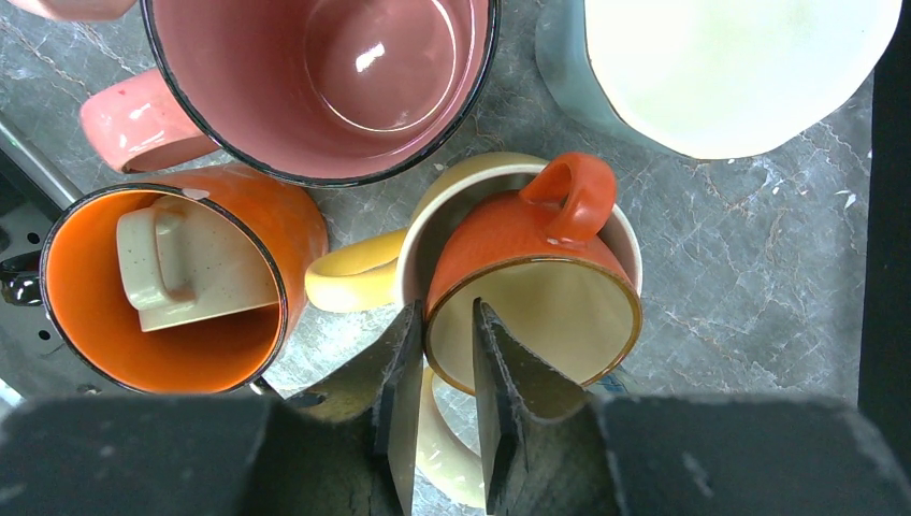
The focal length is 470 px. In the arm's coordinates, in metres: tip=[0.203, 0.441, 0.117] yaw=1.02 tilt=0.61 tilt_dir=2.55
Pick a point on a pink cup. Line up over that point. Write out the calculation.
Pink cup: pixel (327, 86)
Where the gripper would land: (448, 311)
Error right in the image: about -0.055 m
Error up in the image: about 0.075 m
Image right, in the arm's axes = (cos(yaw), sin(yaw)) = (cos(1.02), sin(1.02)) = (0.523, 0.852)
Image up, in the arm's axes = (-sin(yaw), cos(yaw)) = (-0.852, 0.523)
Move = error right * image right + error up * image up = -0.055 * (0.523, 0.852) + 0.075 * (-0.852, 0.523) = (-0.093, -0.008) m
Goal = tip + move = (0.203, 0.441) + (-0.093, -0.008) = (0.110, 0.433) m
Distance to move = sqrt((-0.093)^2 + (-0.008)^2) = 0.093 m
Lined up before the move (within 0.02 m)? 0.093 >= 0.02, so no
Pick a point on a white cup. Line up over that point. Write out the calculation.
White cup: pixel (194, 269)
Where the gripper would land: (448, 311)
Error right in the image: about -0.096 m
Error up in the image: about 0.004 m
Image right, in the arm's axes = (cos(yaw), sin(yaw)) = (cos(1.02), sin(1.02)) = (0.523, 0.852)
Image up, in the arm's axes = (-sin(yaw), cos(yaw)) = (-0.852, 0.523)
Move = error right * image right + error up * image up = -0.096 * (0.523, 0.852) + 0.004 * (-0.852, 0.523) = (-0.054, -0.080) m
Goal = tip + move = (0.203, 0.441) + (-0.054, -0.080) = (0.149, 0.361) m
Distance to move = sqrt((-0.054)^2 + (-0.080)^2) = 0.097 m
Lined up before the move (within 0.02 m)? 0.097 >= 0.02, so no
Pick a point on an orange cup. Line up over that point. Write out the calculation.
Orange cup: pixel (526, 258)
Where the gripper would land: (448, 311)
Error right in the image: about 0.020 m
Error up in the image: about 0.025 m
Image right, in the arm's axes = (cos(yaw), sin(yaw)) = (cos(1.02), sin(1.02)) = (0.523, 0.852)
Image up, in the arm's axes = (-sin(yaw), cos(yaw)) = (-0.852, 0.523)
Move = error right * image right + error up * image up = 0.020 * (0.523, 0.852) + 0.025 * (-0.852, 0.523) = (-0.011, 0.030) m
Goal = tip + move = (0.203, 0.441) + (-0.011, 0.030) = (0.192, 0.471) m
Distance to move = sqrt((-0.011)^2 + 0.030^2) = 0.032 m
Lined up before the move (within 0.02 m)? 0.032 >= 0.02, so no
